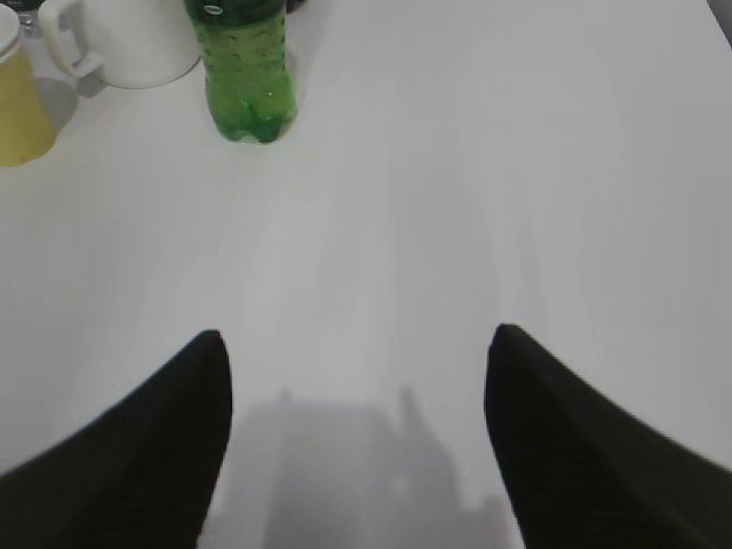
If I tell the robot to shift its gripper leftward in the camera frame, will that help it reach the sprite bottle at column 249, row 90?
Yes.
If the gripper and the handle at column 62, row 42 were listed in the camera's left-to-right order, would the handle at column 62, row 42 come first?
Yes.
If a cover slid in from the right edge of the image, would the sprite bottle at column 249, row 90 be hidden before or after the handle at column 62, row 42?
Before.
